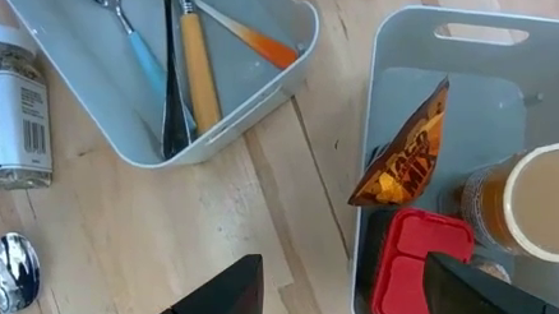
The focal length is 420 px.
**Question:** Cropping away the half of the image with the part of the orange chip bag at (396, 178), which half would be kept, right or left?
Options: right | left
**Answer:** left

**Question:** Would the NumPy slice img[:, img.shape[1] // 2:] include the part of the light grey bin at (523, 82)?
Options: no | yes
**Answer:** yes

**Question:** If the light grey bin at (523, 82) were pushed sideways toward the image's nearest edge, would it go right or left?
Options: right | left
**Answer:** right

